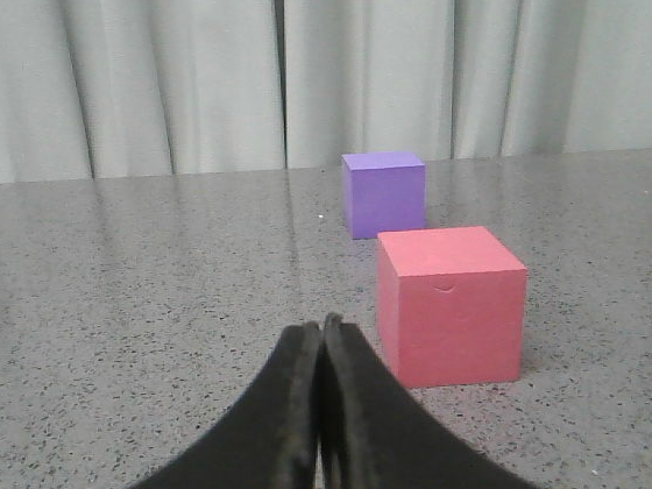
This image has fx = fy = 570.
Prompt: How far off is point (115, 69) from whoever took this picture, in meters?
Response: 0.654 m

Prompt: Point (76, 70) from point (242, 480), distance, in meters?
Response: 0.703 m

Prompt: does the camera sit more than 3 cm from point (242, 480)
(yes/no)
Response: yes

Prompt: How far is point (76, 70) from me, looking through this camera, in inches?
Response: 26.2 in

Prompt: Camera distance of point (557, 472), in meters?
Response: 0.226 m

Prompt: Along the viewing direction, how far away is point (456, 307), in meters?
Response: 0.265 m

